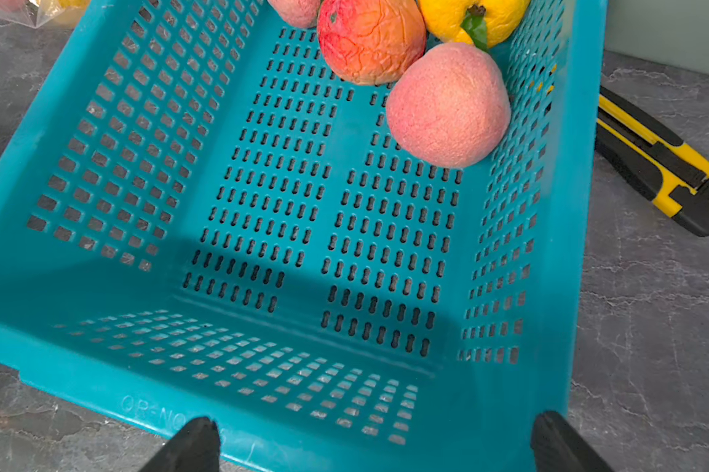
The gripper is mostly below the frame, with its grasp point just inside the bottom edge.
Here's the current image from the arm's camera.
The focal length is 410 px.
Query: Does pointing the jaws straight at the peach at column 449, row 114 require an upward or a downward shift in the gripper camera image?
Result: That's a move up.
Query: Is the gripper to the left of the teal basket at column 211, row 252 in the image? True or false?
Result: false
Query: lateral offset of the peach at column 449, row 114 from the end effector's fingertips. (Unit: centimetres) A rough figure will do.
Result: About 4 centimetres to the right, I think.
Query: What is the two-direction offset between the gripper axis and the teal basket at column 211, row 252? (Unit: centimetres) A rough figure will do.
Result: Move the gripper 11 centimetres to the left and 6 centimetres down.
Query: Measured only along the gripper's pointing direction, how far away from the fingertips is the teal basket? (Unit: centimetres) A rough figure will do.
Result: It's 18 centimetres.
